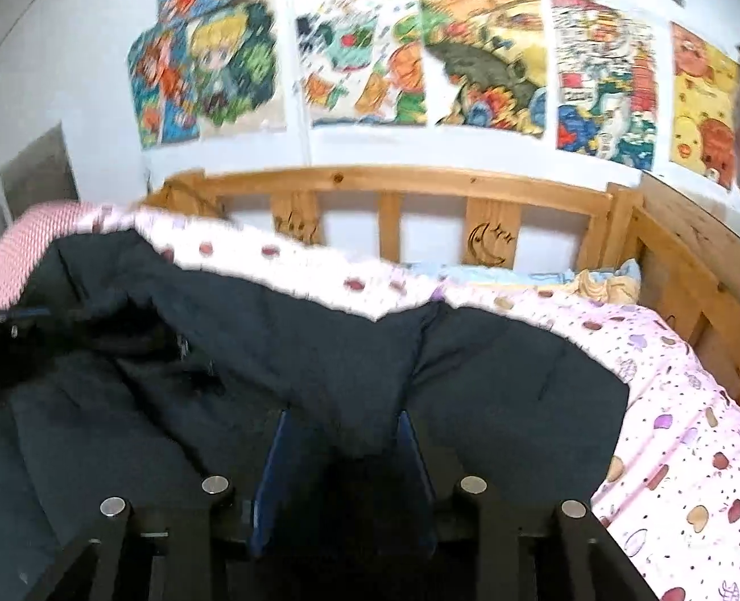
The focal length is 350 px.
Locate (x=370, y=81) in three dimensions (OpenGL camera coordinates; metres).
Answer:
(0.012, 0.470, -0.644)

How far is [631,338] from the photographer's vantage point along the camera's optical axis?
0.798 ft

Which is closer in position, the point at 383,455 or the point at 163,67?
the point at 383,455

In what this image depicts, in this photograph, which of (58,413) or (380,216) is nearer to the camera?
(58,413)

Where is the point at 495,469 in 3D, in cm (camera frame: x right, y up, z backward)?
(6.4, -8.2, -15.2)

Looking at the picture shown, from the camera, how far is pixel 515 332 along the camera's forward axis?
205 mm

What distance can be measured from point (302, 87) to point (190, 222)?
513 mm

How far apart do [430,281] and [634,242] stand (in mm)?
541

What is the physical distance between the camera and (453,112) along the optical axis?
646mm

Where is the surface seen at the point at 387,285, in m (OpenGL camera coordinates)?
(0.016, 0.014, -0.323)

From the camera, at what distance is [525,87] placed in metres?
0.573

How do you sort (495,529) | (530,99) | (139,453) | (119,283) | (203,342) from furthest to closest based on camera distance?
(530,99)
(119,283)
(203,342)
(139,453)
(495,529)

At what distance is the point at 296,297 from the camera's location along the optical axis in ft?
0.729

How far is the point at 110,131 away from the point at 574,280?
4.466ft

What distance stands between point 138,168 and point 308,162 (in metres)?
0.595

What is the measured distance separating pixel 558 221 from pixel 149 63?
1.135 meters

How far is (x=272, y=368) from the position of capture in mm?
184

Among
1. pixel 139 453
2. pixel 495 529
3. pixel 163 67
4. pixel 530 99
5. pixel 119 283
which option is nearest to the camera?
pixel 495 529

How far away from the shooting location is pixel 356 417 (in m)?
0.173

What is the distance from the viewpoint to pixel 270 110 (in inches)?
28.31

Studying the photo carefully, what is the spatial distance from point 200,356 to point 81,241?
24.7cm

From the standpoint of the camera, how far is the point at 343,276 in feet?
1.067

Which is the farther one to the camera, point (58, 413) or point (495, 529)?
point (58, 413)
